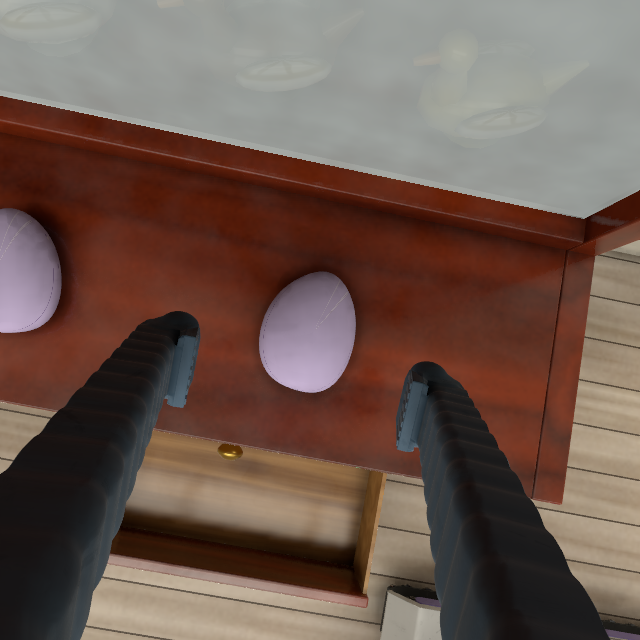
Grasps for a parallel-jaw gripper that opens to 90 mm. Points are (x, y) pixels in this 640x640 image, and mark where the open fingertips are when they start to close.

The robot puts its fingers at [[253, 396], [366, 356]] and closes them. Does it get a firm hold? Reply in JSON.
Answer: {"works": false, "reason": "slips"}

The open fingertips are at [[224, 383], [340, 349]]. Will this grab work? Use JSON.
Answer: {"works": false, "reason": "finger_hits_object"}

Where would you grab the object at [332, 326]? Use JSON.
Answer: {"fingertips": [[248, 321], [366, 340]]}

